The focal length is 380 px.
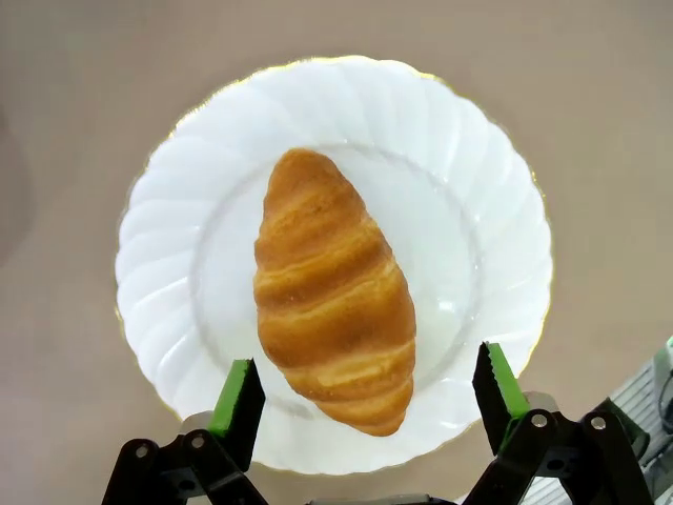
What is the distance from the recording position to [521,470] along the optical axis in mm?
74

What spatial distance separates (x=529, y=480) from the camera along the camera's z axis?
0.071 metres

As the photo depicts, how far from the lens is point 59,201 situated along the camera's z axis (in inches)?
6.50

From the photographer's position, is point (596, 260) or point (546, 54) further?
point (596, 260)

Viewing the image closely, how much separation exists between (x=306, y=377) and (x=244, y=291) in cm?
5.2

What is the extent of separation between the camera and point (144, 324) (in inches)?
6.84

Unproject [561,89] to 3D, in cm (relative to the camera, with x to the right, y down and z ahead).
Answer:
(12.5, -9.4, 17.3)

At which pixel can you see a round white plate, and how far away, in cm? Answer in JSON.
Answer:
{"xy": [493, 209], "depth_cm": 17.5}

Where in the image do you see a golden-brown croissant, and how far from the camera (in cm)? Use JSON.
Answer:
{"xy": [331, 305], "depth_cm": 14.5}

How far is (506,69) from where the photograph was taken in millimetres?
168

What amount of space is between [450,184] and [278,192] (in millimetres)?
80

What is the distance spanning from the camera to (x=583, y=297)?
20.7cm

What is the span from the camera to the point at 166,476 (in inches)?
3.33

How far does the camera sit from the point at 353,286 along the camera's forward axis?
0.145 metres

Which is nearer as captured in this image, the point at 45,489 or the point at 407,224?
the point at 407,224

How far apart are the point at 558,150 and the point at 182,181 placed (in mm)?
195

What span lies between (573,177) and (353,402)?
170mm

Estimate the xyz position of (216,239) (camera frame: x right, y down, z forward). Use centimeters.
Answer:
(-5.5, -0.9, 17.0)

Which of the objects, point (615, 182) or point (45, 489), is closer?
point (615, 182)
